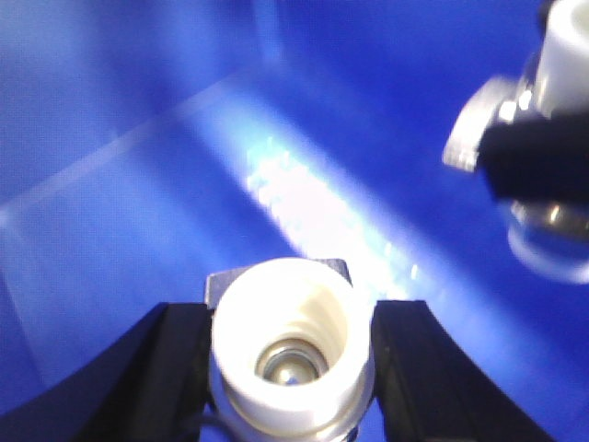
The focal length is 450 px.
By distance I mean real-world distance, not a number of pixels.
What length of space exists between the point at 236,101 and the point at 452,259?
21.1cm

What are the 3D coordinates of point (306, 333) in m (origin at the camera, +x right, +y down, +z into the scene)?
(0.006, 0.033, 0.112)

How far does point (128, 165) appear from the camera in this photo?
14.15 inches

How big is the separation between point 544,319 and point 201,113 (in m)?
0.286

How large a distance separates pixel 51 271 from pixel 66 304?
28 millimetres

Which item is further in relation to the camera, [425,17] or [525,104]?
[425,17]

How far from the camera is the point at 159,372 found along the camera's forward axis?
83 millimetres

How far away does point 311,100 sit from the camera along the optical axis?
0.392 m

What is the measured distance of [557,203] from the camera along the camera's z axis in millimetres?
144

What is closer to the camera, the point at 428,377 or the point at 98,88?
the point at 428,377

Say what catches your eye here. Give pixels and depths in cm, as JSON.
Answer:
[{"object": "valve", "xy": [290, 344], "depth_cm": 11.2}]

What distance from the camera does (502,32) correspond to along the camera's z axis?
263 mm

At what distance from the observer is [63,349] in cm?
28.8

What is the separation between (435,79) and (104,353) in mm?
300

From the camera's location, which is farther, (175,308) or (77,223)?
(77,223)

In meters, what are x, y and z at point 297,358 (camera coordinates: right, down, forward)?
(0.003, 0.038, 0.110)

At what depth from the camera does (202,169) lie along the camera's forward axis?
0.345 m

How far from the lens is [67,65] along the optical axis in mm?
297
